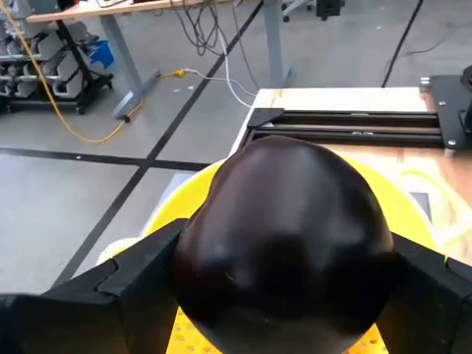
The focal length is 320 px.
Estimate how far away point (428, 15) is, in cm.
286.9
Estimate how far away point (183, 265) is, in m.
0.080
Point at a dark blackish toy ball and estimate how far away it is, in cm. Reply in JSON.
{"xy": [285, 256], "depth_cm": 7.0}
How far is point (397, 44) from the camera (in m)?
2.565
